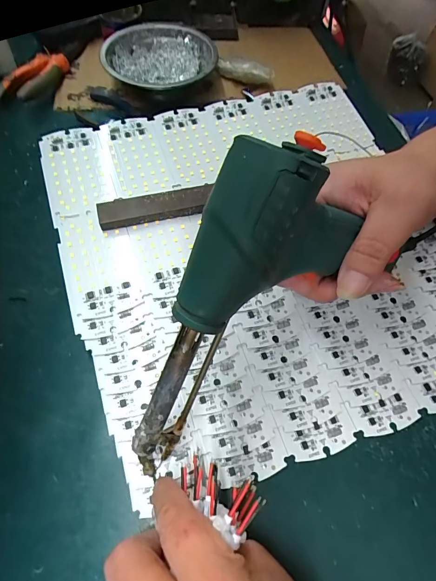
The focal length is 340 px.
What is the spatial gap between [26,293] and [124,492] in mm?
168

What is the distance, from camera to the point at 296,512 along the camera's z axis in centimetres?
20.8

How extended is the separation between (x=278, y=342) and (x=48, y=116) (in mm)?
355

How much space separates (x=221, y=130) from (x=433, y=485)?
0.319 meters

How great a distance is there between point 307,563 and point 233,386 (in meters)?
0.106

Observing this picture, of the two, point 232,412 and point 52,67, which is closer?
point 232,412

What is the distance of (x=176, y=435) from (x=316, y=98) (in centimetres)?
34.2

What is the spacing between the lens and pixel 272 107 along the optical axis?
339mm

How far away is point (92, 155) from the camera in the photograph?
11.53 inches

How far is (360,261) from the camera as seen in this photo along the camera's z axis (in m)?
0.181

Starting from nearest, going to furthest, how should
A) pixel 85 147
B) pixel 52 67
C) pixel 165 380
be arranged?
1. pixel 165 380
2. pixel 85 147
3. pixel 52 67

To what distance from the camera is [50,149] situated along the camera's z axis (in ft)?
0.958

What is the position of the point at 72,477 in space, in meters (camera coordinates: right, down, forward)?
(-0.089, 0.115, 0.212)

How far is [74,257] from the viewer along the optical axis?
0.842ft

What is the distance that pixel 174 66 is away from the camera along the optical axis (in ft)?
1.312

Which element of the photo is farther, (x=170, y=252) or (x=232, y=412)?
(x=170, y=252)

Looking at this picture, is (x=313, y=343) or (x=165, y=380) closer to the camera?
(x=165, y=380)

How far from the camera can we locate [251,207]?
5.41 inches

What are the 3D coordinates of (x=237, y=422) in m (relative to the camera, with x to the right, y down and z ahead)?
(0.013, 0.087, 0.227)

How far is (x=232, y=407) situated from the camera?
0.230 metres

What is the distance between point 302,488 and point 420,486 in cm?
7.4

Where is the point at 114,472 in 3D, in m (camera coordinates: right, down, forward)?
(-0.064, 0.113, 0.214)

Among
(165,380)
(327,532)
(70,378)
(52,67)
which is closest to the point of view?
(165,380)
